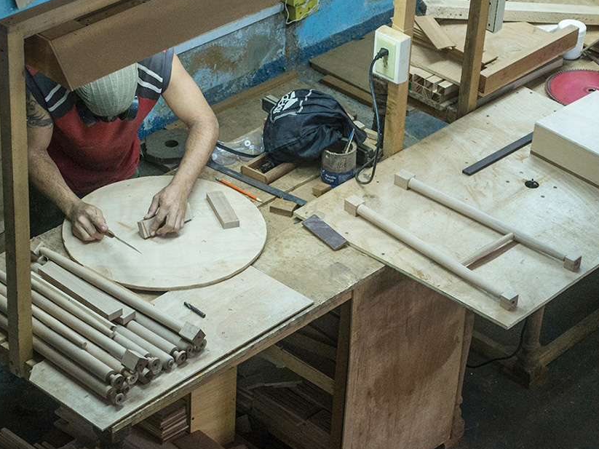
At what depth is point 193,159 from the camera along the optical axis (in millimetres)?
4019

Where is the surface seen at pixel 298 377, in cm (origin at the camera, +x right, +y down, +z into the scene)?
(0, 69, 471)

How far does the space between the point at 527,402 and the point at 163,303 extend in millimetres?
2148

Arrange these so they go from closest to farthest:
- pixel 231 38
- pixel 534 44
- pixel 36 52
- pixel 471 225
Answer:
pixel 36 52 < pixel 471 225 < pixel 534 44 < pixel 231 38

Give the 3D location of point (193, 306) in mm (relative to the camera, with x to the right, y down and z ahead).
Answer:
(-340, 263, 3341)

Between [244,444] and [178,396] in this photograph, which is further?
[244,444]

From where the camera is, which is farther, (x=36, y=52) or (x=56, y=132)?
(x=56, y=132)

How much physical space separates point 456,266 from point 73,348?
129 cm

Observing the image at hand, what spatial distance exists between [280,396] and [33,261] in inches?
52.5

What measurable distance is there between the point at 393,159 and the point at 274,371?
1.25 metres

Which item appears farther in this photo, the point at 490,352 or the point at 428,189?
the point at 490,352

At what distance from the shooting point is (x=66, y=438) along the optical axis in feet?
14.1

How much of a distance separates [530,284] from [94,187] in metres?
2.02

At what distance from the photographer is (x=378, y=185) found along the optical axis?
3961 mm

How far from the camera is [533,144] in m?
4.14

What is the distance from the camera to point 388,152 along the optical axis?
416 cm

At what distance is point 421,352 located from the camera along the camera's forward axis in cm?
414

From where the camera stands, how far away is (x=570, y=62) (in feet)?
15.8

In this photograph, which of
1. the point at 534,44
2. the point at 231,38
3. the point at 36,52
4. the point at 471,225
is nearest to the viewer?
the point at 36,52

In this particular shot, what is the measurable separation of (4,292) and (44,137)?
1.02 m

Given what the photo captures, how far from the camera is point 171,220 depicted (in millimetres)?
3632

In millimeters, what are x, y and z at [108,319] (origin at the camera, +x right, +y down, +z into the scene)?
(-587, 294, 3214)

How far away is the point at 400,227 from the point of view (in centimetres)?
373
